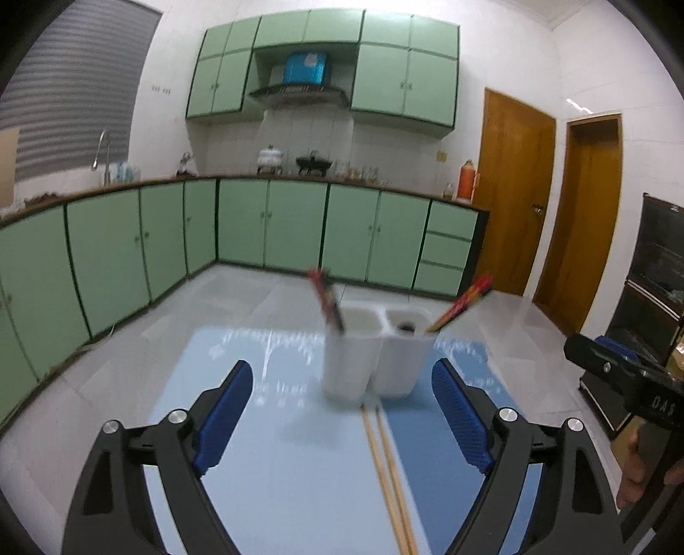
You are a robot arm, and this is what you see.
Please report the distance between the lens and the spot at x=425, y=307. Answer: 185.6 centimeters.
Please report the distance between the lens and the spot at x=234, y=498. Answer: 19.4 centimeters.
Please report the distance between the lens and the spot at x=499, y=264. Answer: 234.5 centimeters.
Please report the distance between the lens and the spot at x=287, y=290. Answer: 183.7 centimeters.
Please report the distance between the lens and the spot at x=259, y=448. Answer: 26.2 centimeters.
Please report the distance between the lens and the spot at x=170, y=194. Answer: 133.3 centimeters.
